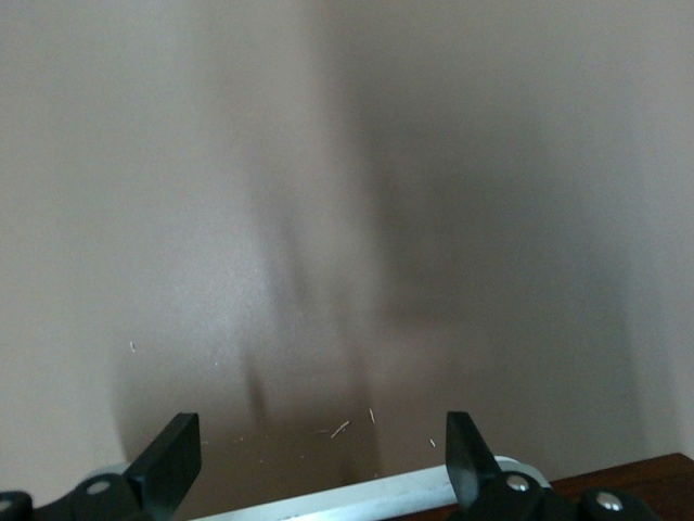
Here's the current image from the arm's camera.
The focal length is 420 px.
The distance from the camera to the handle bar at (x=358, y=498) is 0.143 metres.
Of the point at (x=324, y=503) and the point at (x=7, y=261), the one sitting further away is the point at (x=7, y=261).
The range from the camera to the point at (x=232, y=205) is 0.275 metres.
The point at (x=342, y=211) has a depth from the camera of 0.279 metres.
